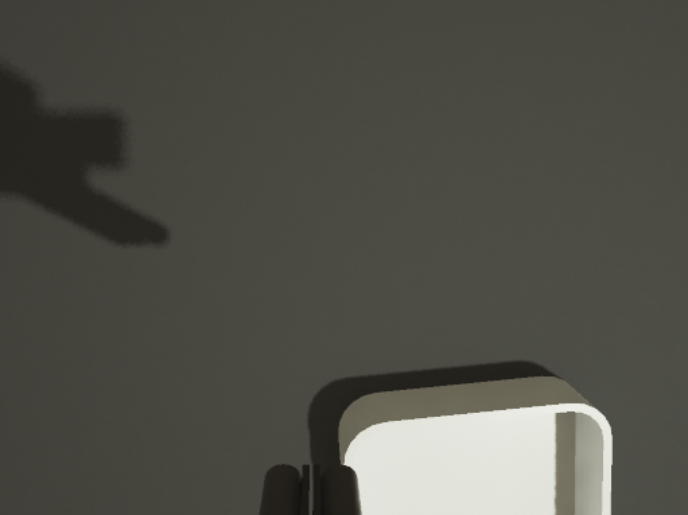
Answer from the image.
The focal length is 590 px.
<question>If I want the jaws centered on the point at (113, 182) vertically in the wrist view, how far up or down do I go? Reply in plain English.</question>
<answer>Estimate: 65 mm up.</answer>
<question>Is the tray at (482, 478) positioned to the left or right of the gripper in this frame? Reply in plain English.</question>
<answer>I'm going with right.</answer>
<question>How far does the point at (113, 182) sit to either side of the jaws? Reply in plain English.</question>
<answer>Looks like 84 mm to the left.</answer>
